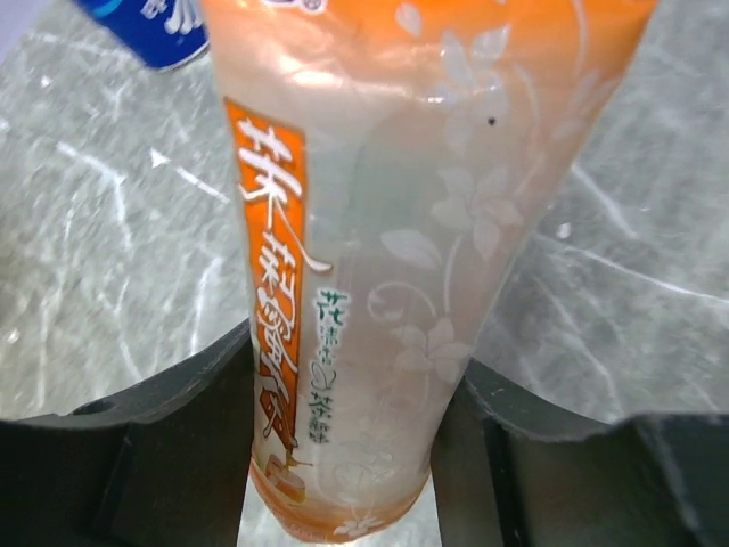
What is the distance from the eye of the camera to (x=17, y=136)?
417 mm

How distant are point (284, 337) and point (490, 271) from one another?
40mm

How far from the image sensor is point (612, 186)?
22.6 centimetres

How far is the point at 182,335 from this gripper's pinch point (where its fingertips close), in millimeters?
180

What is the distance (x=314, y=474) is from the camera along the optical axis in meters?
0.11

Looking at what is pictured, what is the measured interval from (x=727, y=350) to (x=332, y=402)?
0.19m

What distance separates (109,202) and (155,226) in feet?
0.19

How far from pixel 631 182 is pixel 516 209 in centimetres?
19.4

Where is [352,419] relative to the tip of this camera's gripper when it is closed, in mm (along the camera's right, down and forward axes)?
(4, 14, -52)

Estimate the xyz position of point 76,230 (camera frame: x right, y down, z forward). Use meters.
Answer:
(-0.228, -0.036, 0.352)

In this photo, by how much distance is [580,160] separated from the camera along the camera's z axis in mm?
235

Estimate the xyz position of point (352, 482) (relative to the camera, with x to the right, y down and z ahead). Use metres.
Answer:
(-0.003, 0.052, 0.112)

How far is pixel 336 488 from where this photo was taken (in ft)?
0.37

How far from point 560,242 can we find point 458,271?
0.571 ft

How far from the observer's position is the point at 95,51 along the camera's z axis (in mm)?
414

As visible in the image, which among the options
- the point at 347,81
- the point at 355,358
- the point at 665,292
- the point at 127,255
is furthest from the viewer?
the point at 127,255

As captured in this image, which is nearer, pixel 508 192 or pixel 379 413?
pixel 508 192

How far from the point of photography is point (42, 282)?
13.73 inches

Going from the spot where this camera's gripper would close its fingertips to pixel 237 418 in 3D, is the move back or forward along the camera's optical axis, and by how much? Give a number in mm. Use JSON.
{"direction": "back", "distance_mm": 39}

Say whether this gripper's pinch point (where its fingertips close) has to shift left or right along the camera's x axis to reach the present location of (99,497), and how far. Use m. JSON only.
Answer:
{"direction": "left", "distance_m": 0.029}

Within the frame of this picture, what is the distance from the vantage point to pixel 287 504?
4.87 inches

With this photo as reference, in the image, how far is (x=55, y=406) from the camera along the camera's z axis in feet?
1.01

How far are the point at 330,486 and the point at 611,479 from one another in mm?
86

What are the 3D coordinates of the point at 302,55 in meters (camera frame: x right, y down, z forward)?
(-0.008, -0.028, 0.055)

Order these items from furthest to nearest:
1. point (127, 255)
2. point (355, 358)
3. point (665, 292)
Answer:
point (127, 255) > point (665, 292) > point (355, 358)

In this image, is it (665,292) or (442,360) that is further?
(665,292)

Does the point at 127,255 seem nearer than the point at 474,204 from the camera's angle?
No
